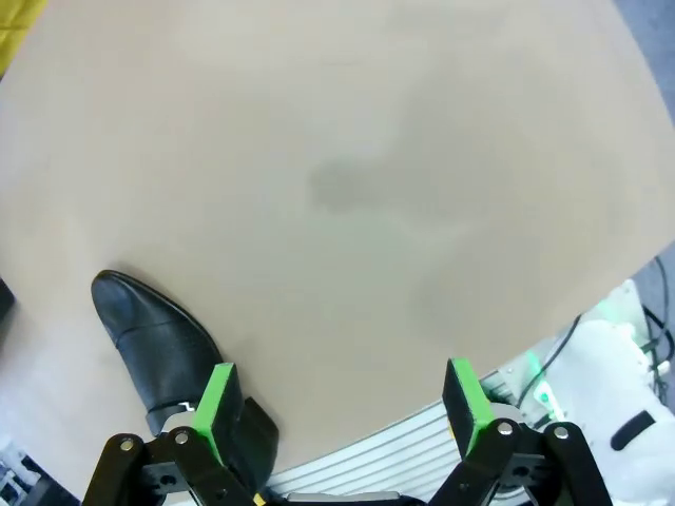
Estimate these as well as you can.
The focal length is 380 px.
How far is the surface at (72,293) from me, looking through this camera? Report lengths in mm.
about 371mm
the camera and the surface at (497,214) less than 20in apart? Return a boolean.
true
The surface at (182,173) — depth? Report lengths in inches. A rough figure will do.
about 12in
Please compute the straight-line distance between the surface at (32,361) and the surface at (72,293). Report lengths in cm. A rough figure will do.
about 20cm
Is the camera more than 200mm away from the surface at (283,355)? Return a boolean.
true
